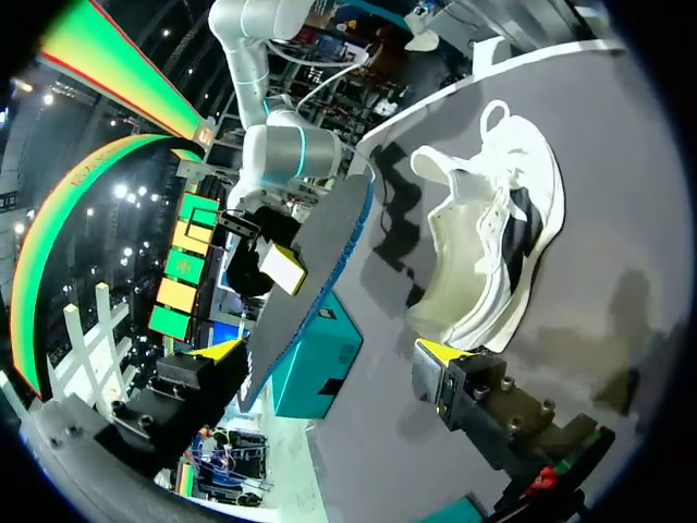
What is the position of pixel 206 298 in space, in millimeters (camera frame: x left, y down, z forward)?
(3976, 1095, 5928)

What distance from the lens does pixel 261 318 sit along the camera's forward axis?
0.683 ft

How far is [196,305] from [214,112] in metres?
5.460

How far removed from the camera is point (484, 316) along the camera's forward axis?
17.1cm

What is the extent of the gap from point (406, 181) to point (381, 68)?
11.214 ft

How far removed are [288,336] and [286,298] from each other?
0.037 meters

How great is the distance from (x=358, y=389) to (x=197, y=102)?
252.55 inches

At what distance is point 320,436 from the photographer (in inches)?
20.38

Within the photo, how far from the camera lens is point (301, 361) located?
462mm

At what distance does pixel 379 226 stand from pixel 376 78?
108.46 inches

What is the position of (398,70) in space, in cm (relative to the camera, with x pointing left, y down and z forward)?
(-87.2, -291.5, 255.0)

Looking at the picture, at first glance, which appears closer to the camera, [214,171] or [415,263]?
[415,263]

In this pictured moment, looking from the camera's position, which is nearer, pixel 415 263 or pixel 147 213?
pixel 415 263

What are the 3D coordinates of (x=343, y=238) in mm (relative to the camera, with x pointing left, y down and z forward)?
(-2, -14, 141)

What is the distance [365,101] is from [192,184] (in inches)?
203.51

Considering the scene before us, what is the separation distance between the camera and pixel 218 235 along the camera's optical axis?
228.9cm

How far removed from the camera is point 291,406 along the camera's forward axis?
492 millimetres

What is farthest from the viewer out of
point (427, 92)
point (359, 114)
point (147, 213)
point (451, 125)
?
point (147, 213)

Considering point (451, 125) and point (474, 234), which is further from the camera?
point (451, 125)

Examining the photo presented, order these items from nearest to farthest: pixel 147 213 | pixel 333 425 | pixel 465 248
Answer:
1. pixel 465 248
2. pixel 333 425
3. pixel 147 213

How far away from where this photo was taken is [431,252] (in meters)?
0.371

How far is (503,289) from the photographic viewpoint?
0.167 m

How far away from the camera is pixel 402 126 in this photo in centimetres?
58.9
